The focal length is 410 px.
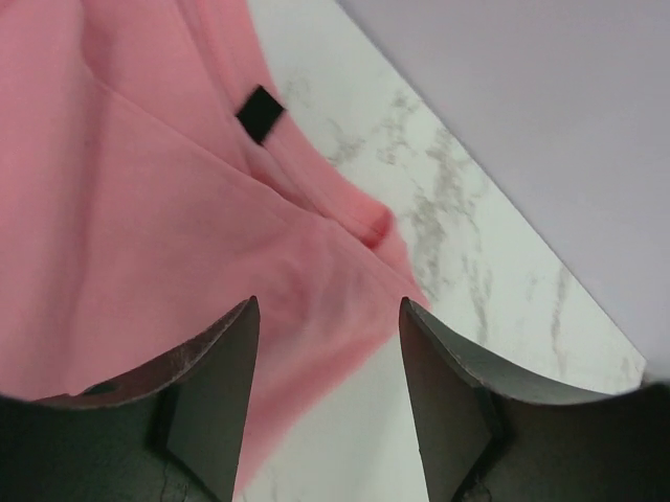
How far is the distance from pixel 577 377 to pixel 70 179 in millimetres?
385

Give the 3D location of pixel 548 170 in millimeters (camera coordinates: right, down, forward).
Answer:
(127, -48, 240)

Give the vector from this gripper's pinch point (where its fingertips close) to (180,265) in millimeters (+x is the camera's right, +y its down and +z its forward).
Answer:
(-56, -16, 7)

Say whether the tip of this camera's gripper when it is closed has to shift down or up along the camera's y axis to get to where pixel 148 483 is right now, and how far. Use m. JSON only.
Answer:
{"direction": "down", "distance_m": 0.016}

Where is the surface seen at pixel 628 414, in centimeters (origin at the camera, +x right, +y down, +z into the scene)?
(2.8, 1.6, 3.9)

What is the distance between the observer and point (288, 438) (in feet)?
0.630

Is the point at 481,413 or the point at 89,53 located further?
the point at 89,53

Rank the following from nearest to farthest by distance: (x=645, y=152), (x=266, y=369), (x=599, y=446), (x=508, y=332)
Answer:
1. (x=599, y=446)
2. (x=266, y=369)
3. (x=645, y=152)
4. (x=508, y=332)

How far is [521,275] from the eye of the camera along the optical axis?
0.294 meters

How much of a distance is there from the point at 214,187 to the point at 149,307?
5.2 cm

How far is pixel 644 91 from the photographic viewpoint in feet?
0.556

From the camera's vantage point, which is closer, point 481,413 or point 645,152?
point 481,413

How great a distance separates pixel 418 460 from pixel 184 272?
17.9cm

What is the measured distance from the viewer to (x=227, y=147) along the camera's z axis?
16.6 cm

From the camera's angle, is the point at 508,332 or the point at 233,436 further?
the point at 508,332

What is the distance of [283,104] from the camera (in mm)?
184

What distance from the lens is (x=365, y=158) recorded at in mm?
212

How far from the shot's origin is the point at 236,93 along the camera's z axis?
168 millimetres

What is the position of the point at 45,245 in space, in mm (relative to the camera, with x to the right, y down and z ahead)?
(-96, -2, 135)

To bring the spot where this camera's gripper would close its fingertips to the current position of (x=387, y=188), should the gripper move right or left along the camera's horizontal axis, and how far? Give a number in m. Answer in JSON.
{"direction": "right", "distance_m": 0.031}

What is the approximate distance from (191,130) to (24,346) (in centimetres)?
9.5

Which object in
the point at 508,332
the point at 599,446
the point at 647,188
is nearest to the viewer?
the point at 599,446

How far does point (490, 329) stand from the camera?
27.5 cm

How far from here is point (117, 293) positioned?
149 millimetres

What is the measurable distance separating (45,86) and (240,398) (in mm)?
118

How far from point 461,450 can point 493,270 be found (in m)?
0.214

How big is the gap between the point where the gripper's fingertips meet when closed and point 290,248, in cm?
3.3
